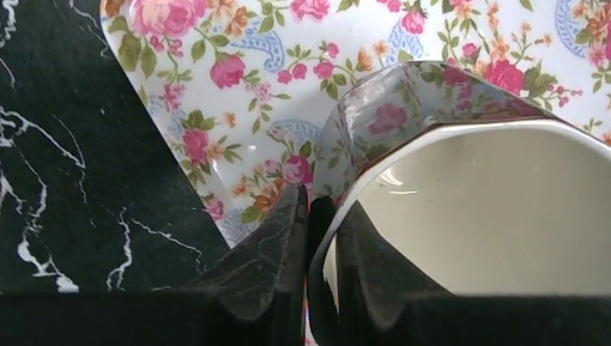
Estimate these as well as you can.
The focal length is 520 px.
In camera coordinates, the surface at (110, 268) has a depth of 25.2 cm.
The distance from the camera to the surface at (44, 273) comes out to 24.6 cm.
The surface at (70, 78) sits 22.3 cm from the camera.
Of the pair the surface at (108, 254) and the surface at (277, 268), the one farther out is the surface at (108, 254).
